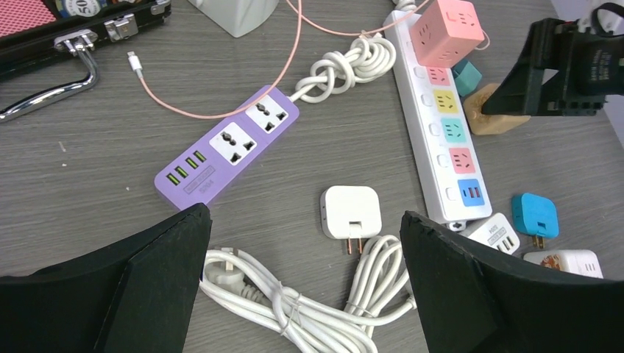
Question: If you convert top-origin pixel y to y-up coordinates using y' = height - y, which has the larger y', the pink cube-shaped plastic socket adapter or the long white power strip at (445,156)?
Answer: The pink cube-shaped plastic socket adapter.

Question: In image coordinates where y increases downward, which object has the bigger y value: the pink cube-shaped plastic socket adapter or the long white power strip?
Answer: The long white power strip.

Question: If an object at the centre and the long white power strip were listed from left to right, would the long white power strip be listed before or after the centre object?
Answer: After.

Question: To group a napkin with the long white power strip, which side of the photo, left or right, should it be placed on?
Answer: Right.

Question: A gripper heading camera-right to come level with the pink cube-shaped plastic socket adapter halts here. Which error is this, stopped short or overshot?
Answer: Stopped short.

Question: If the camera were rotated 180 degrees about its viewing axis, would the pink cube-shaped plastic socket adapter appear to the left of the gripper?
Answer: Yes.

